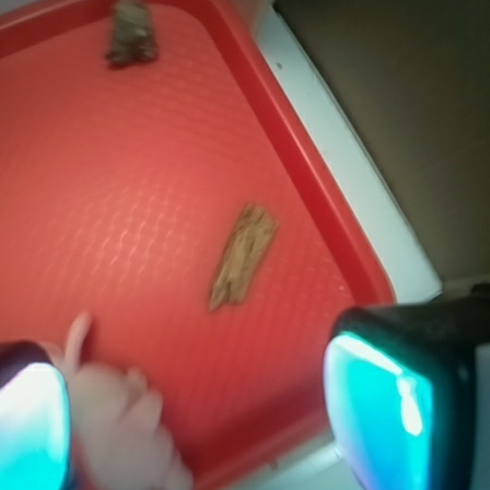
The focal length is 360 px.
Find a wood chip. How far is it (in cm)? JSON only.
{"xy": [244, 257], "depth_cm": 22.2}
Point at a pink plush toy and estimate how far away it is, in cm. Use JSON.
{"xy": [125, 423], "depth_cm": 17.9}
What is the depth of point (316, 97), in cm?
25.2
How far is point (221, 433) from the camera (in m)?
0.20
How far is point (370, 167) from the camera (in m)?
0.25
